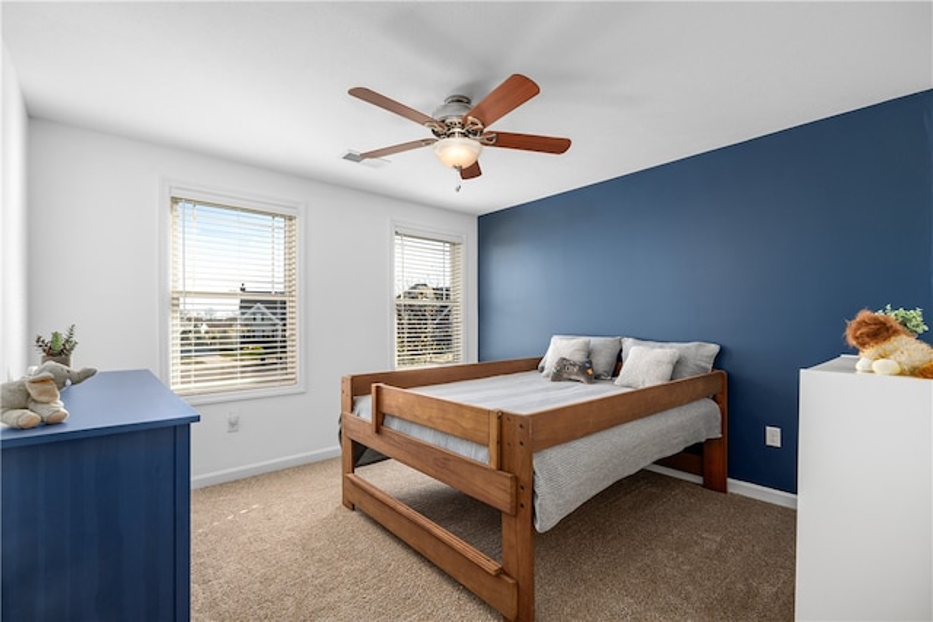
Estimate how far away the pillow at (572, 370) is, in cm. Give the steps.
Opposite edges: (551, 372), (594, 374)
Actual size ~ 32.0 cm
Apparent size = sqrt((594 - 551)**2 + (374 - 372)**2) = 43 px
Focal length ~ 440 px
Distance from the camera = focal length * actual size / apparent size = 440 * 32.0 / 43 = 327.4 cm
